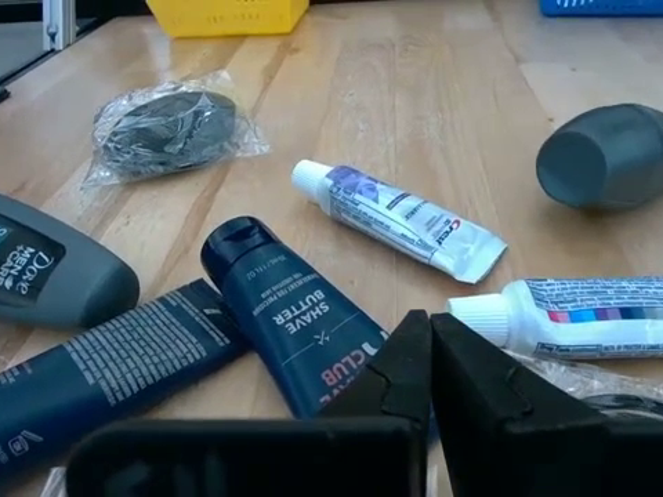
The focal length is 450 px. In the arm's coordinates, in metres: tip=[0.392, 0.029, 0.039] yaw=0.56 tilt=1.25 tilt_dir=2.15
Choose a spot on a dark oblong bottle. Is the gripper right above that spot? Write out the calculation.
Dark oblong bottle: pixel (21, 269)
Going straight down, the gripper lands at: (425, 427)
Error right in the image ~ -0.141 m
Error up in the image ~ 0.047 m
Image right, in the arm's axes = (cos(yaw), sin(yaw)) = (cos(0.56), sin(0.56)) = (0.847, 0.531)
Image up, in the arm's axes = (-sin(yaw), cos(yaw)) = (-0.531, 0.847)
Move = error right * image right + error up * image up = -0.141 * (0.847, 0.531) + 0.047 * (-0.531, 0.847) = (-0.144, -0.035) m
Goal = tip + move = (0.392, 0.029) + (-0.144, -0.035) = (0.248, -0.006) m
Distance to move = sqrt((-0.144)**2 + (-0.035)**2) = 0.148 m
Lined up (within 0.02 m)? 0.148 >= 0.02, so no
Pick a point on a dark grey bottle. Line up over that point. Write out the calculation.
Dark grey bottle: pixel (623, 152)
Going straight down, the gripper lands at: (425, 427)
Error right in the image ~ 0.084 m
Error up in the image ~ 0.087 m
Image right, in the arm's axes = (cos(yaw), sin(yaw)) = (cos(0.56), sin(0.56)) = (0.847, 0.531)
Image up, in the arm's axes = (-sin(yaw), cos(yaw)) = (-0.531, 0.847)
Move = error right * image right + error up * image up = 0.084 * (0.847, 0.531) + 0.087 * (-0.531, 0.847) = (0.025, 0.118) m
Goal = tip + move = (0.392, 0.029) + (0.025, 0.118) = (0.417, 0.147) m
Distance to move = sqrt(0.025**2 + 0.118**2) = 0.121 m
Lined up to begin with (within 0.02 m)? 0.121 >= 0.02, so no
